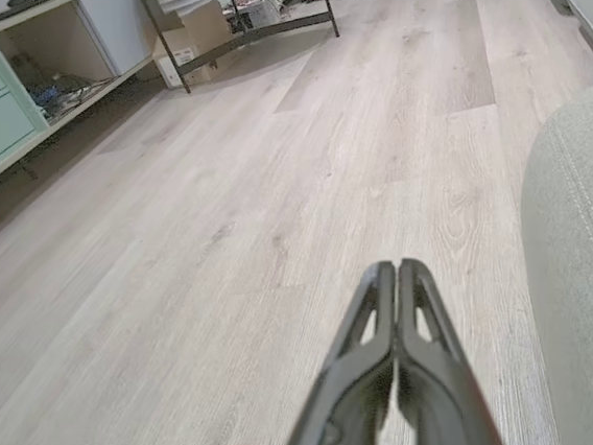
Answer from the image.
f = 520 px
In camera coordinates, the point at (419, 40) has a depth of 74 inches.
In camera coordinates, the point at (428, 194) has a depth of 41 inches.
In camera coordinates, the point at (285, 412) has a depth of 29 inches.
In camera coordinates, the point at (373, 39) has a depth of 83 inches.
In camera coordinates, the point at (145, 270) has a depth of 48 inches.
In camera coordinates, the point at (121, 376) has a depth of 38 inches.
